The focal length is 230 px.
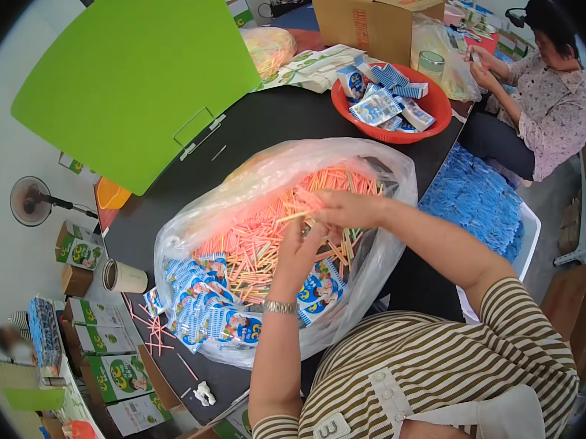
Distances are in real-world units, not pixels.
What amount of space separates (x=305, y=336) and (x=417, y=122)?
20.33 inches

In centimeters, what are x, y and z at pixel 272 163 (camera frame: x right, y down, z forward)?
(-3.7, -10.4, 40.8)

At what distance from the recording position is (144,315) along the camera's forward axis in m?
0.496

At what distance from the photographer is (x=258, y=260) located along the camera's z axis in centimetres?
46.9

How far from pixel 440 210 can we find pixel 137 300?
947mm

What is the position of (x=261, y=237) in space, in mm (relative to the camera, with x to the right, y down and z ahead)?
(-66, 38, 469)

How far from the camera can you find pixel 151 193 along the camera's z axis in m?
0.662

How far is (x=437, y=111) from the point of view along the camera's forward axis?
0.422m

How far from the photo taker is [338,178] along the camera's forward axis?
0.471 metres

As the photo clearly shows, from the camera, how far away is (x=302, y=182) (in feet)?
1.623

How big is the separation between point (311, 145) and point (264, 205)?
0.167 m

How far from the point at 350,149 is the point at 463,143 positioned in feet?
1.873

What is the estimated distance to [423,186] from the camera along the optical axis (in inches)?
16.72

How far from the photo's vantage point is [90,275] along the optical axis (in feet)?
4.789

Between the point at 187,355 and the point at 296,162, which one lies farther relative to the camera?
the point at 187,355

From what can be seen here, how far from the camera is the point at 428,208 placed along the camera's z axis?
0.570 m

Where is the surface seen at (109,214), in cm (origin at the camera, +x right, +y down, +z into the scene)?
(-75.5, -2.6, 69.8)

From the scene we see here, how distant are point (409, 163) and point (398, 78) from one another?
0.272 metres

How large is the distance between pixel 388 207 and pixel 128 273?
2.025ft
